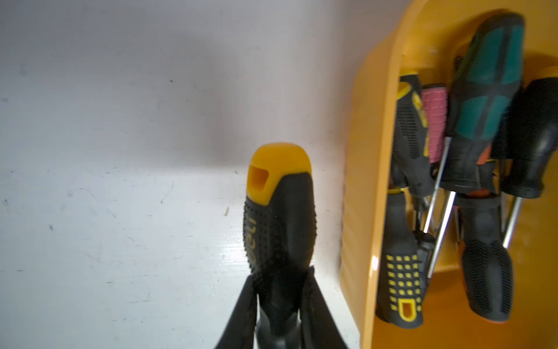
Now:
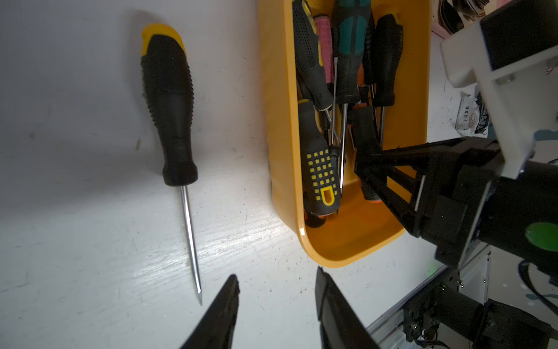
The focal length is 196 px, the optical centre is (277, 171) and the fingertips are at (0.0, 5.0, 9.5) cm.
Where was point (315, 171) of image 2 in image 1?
[394, 277]
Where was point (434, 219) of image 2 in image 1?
out of view
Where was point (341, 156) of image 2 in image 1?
[435, 246]
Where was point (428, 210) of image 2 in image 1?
out of view
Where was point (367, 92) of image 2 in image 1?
[492, 167]
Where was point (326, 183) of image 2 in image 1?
[407, 295]
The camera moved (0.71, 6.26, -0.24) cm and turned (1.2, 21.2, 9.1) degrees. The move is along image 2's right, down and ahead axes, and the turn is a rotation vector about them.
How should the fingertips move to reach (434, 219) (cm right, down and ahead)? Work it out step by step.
Same point in image 1: out of view, so can't triangulate
Depth ~ 13.3 cm
Right of the camera ~ 10.7 cm
Down from the camera ~ 3.1 cm
From the fingertips = (right, down, depth) - fingertips = (10.7, 3.1, 13.3) - (0.0, 5.0, 9.5) = (10.7, -1.9, 3.8) cm
If I closed now, would that point be between the fingertips? no
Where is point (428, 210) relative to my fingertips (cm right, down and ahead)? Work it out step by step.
Same point in image 1: out of view, so can't triangulate
Depth ~ 13.8 cm
Right of the camera ~ 10.7 cm
Down from the camera ~ 2.6 cm
From the fingertips = (right, down, depth) - fingertips = (10.7, 2.6, 13.8) - (0.0, 5.0, 9.5) = (10.7, -2.4, 4.3) cm
If I closed now, would that point be between the fingertips? no
